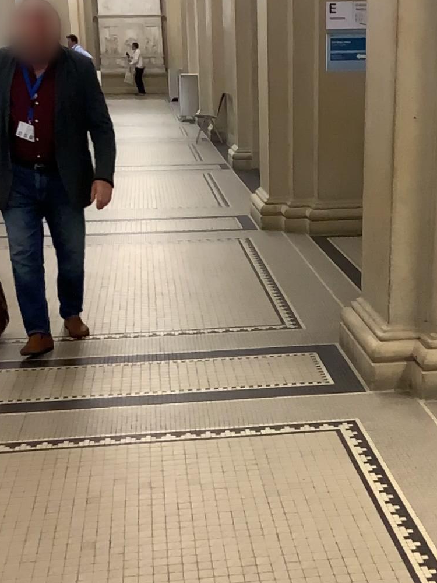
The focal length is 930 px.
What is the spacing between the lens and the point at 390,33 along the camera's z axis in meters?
4.01

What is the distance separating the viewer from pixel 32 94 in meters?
4.62

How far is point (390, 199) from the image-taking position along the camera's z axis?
4.20 metres

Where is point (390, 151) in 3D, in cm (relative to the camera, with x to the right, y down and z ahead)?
(77, -63, 418)

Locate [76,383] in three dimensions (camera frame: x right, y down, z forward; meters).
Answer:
(-0.65, 0.42, 4.30)

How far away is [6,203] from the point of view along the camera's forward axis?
15.8 ft

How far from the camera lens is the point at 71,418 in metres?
3.91

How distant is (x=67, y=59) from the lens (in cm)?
466

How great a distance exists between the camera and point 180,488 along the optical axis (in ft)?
10.6

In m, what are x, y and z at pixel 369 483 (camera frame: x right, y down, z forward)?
(0.53, 0.68, 3.22)

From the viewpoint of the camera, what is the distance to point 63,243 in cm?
480

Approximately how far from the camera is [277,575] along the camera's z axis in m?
2.66
